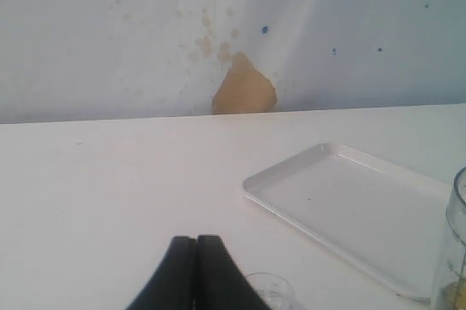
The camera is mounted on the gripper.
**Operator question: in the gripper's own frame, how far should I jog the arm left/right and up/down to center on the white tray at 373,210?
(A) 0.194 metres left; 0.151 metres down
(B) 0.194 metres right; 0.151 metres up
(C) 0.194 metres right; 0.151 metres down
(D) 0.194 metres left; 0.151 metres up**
C

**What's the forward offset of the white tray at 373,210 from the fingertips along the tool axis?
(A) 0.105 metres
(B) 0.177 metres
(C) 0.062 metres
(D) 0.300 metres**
D

